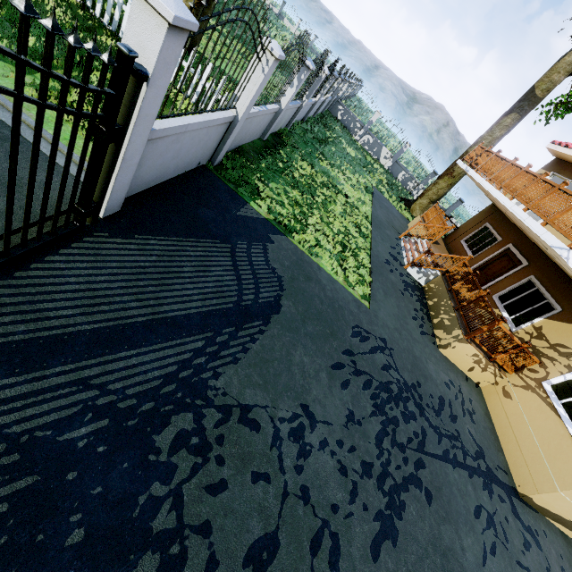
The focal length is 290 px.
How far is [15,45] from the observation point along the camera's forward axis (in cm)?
475

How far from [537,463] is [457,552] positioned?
13.1 ft

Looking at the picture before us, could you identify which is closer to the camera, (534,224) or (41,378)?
(41,378)

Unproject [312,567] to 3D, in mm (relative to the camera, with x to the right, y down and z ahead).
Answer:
(275, 2939, 2980)

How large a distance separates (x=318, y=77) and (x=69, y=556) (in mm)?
13051

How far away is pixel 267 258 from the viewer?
5.71 meters

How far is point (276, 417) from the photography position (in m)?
3.75

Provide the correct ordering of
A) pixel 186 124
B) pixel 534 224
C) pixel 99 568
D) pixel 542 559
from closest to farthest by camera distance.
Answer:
pixel 99 568 → pixel 186 124 → pixel 542 559 → pixel 534 224

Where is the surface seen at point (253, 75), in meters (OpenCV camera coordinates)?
(-0.61, -3.92, 5.33)

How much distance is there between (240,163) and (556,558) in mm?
11163

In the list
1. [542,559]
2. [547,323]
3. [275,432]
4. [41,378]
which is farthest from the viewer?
[547,323]

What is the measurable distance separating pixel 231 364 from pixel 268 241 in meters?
3.07

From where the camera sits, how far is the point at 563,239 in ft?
33.0

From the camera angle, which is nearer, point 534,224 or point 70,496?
point 70,496

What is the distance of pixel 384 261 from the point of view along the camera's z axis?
10141 millimetres

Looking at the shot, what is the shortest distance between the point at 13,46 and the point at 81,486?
20.5 ft

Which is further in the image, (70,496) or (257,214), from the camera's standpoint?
(257,214)

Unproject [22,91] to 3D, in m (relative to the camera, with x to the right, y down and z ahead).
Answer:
(-1.68, -1.24, 1.83)

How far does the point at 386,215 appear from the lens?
14414 mm

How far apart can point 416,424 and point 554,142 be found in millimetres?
15433

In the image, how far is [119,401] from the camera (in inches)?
109

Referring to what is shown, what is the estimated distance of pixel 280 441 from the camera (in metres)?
3.59

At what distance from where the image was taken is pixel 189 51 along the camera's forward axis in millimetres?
8555
